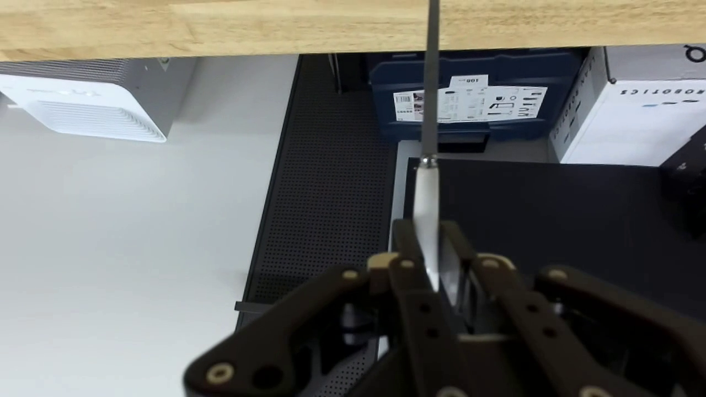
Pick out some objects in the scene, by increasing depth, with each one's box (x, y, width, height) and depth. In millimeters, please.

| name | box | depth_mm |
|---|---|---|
| white cardboard box | [549, 44, 157, 123] | 664 |
| dark blue tool case | [367, 48, 218, 94] | 721 |
| white air purifier | [0, 58, 197, 84] | 935 |
| black perforated metal panel | [244, 55, 152, 342] | 962 |

